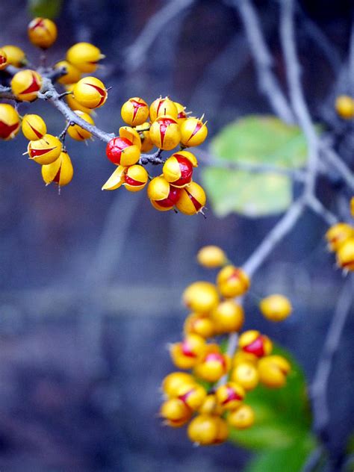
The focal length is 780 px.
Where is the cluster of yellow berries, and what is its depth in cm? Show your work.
Location: (216, 365)
Endpoints: (205, 444), (234, 266)
Span in pixels = √((234 − 205)² + (444 − 266)²) = 180 px
Real span ≈ 4.7 cm
Distance = focal length × real span ÷ span in pixels = 780 × 4.7 ÷ 180 = 20.4 cm
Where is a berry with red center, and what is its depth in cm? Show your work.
Location: (187, 352)
Endpoints: (174, 363), (204, 339)
Span in pixels = √((204 − 174)² + (363 − 339)²) = 38 px
Real span ≈ 1.0 cm
Distance = focal length × real span ÷ span in pixels = 780 × 1.0 ÷ 38 = 20.5 cm
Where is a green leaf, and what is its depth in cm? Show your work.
Location: (256, 152)
Endpoints: (221, 216), (283, 122)
Span in pixels = √((283 − 221)² + (216 − 122)²) = 113 px
Real span ≈ 3.6 cm
Distance = focal length × real span ÷ span in pixels = 780 × 3.6 ÷ 113 = 24.8 cm
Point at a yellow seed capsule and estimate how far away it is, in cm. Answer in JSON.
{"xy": [84, 57], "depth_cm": 18.3}
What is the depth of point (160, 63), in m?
0.288
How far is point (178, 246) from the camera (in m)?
0.317
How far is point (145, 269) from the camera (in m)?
0.322
